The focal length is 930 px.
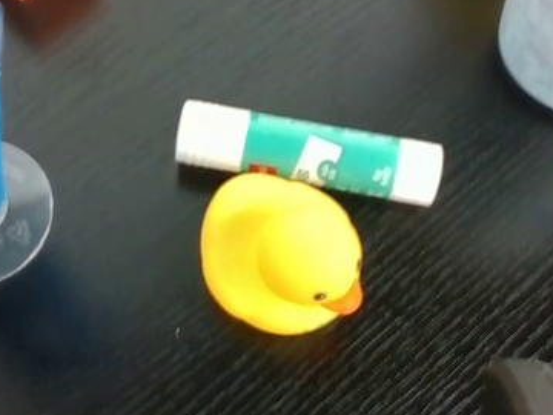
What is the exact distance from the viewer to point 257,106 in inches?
12.75

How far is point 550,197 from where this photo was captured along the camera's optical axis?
0.316 metres

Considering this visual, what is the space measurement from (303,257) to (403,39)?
0.119 m

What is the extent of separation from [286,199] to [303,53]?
0.261 feet

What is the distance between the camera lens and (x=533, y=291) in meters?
0.300

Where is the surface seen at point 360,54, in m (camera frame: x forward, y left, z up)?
(0.337, -0.030, 0.055)

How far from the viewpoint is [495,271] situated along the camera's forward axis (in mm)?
302

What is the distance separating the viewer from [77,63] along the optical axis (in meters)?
0.327

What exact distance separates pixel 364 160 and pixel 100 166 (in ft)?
0.287

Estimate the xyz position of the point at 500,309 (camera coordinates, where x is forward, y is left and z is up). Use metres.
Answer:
(0.297, -0.069, -0.031)

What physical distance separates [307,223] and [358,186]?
0.144 feet

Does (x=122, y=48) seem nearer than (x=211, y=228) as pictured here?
No

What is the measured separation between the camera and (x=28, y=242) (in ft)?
0.963

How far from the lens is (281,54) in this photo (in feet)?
1.098

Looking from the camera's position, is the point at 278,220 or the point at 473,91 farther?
the point at 473,91

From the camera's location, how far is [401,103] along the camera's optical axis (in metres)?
0.328

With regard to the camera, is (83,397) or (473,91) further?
(473,91)

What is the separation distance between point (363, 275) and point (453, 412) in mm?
49

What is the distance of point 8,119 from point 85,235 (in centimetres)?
5.3

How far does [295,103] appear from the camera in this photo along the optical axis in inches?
12.82

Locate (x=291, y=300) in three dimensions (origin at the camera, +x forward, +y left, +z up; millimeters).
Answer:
(265, -4, -26)
